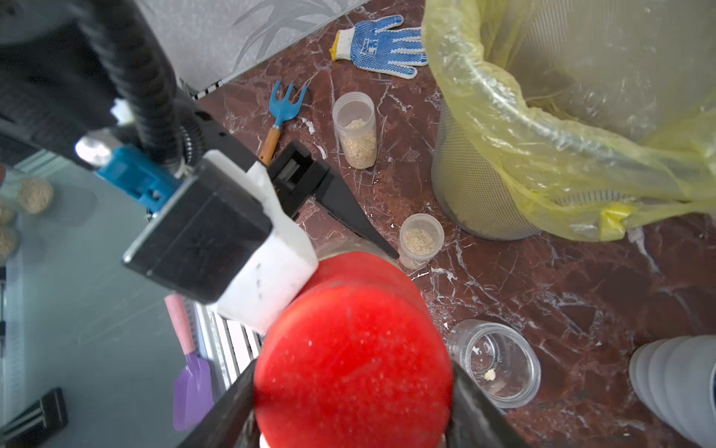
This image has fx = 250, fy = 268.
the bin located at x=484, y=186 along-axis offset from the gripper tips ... 20.4cm
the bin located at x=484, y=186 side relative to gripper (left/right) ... right
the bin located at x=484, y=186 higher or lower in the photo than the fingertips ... higher
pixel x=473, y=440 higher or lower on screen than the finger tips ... lower
